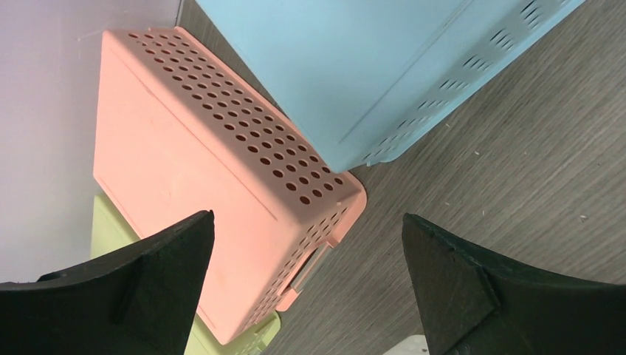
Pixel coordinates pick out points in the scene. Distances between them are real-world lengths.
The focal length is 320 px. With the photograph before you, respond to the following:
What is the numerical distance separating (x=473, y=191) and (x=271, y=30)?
0.560ft

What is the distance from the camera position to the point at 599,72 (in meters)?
0.171

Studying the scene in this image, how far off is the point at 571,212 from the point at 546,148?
43 mm

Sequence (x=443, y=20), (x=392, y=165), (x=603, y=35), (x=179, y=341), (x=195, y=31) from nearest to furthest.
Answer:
(x=179, y=341) → (x=443, y=20) → (x=603, y=35) → (x=392, y=165) → (x=195, y=31)

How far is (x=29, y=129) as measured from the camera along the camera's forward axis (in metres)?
0.344

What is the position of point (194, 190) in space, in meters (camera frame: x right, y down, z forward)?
(-0.101, 0.009, 0.273)

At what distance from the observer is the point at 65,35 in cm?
31.0

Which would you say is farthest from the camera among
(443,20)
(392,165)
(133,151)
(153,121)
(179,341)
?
(133,151)

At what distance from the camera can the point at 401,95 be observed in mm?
152

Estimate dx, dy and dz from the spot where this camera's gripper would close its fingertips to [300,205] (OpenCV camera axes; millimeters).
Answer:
(-6, 0, 78)

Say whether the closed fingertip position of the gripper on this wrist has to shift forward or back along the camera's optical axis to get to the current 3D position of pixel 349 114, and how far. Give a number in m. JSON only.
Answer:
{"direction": "forward", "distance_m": 0.020}

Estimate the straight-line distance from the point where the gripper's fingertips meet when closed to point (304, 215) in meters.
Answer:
0.073

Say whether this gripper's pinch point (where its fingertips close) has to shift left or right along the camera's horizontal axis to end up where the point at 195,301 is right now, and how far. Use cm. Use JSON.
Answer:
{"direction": "left", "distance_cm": 4.3}

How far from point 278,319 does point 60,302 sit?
0.358 meters

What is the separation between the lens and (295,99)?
7.36 inches

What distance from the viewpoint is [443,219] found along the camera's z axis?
240mm

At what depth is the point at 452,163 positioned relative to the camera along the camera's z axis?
0.226m

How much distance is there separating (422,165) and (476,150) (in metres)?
0.038

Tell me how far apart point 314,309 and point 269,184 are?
18.5 cm

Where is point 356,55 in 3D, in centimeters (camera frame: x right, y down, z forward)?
(2.2, -6.2, 15.9)

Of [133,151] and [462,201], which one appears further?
[133,151]

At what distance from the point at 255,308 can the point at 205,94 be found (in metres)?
0.197

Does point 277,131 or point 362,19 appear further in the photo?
point 277,131

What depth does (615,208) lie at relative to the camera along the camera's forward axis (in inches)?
7.16

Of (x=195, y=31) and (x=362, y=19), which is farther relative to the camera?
(x=195, y=31)

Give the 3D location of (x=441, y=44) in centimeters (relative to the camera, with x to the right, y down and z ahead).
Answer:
(5.5, -5.8, 13.7)

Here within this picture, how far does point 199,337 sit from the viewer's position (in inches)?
13.32
